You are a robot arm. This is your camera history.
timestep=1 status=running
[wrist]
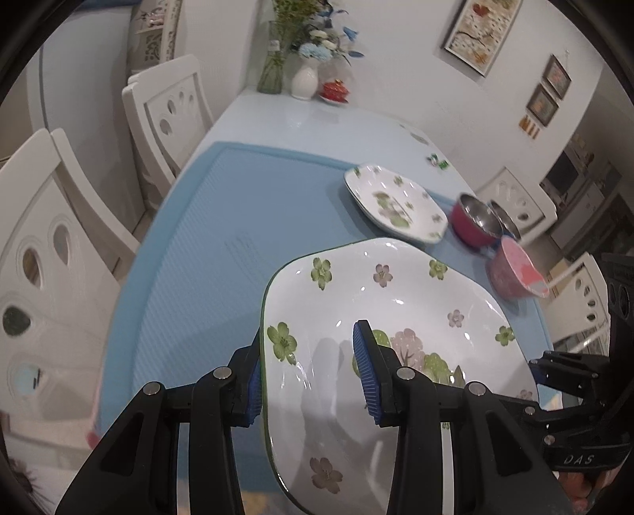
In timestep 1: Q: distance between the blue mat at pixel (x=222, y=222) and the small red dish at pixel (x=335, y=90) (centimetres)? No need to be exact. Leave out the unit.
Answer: 72
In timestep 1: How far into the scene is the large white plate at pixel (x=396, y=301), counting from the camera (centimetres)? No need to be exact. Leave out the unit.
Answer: 16
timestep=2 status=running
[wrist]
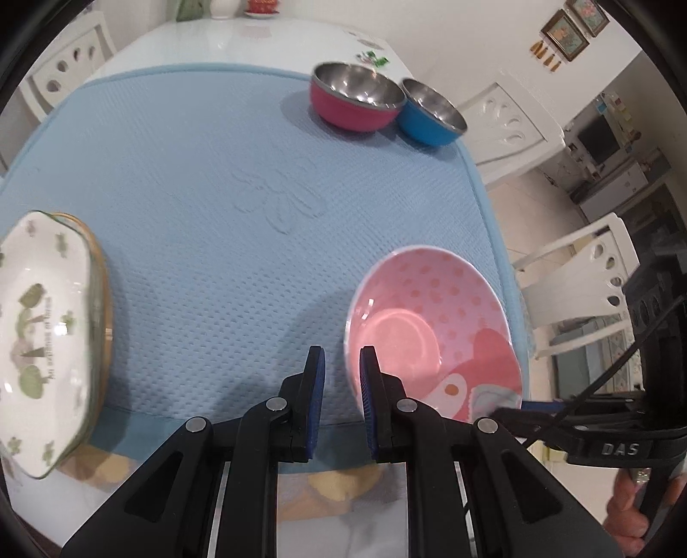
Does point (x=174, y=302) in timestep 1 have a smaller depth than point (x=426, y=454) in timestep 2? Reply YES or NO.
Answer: NO
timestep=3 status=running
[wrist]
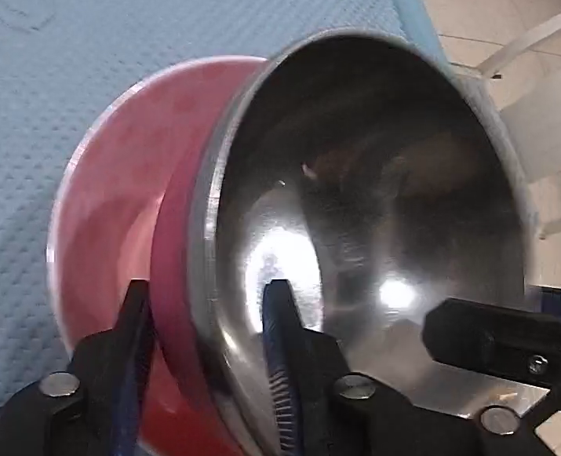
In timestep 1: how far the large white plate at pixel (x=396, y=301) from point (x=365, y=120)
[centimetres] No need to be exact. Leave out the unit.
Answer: 77
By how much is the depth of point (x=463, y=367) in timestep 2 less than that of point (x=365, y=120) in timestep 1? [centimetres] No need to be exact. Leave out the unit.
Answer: 53
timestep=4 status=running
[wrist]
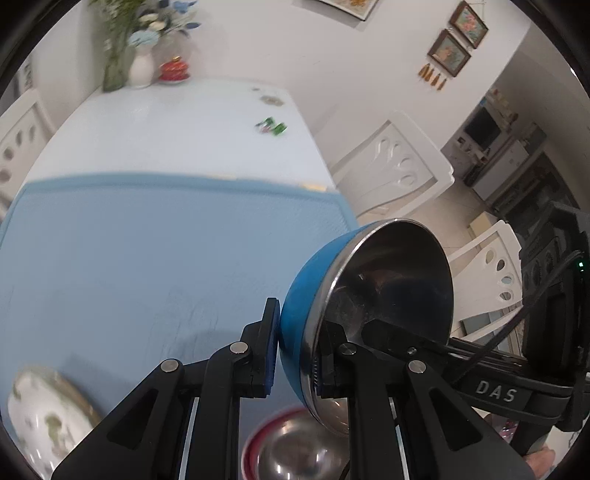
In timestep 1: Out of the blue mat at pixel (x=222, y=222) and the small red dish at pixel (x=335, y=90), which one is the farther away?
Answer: small red dish
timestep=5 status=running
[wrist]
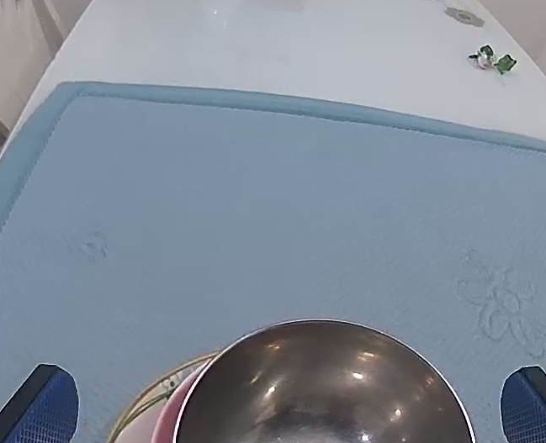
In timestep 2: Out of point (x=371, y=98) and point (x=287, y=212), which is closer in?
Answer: point (x=287, y=212)
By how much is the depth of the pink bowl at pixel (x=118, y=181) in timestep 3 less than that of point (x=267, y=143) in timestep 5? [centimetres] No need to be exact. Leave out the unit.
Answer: 36
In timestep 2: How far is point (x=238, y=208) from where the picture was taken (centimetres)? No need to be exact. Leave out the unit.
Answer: 20
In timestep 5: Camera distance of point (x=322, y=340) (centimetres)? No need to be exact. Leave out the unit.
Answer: 21
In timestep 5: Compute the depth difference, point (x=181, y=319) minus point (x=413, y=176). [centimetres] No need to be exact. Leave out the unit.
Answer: -15
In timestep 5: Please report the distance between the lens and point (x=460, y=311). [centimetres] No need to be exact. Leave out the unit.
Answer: 39
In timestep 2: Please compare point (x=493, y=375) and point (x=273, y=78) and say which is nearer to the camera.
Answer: point (x=493, y=375)
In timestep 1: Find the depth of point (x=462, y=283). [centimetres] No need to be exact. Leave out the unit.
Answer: 16
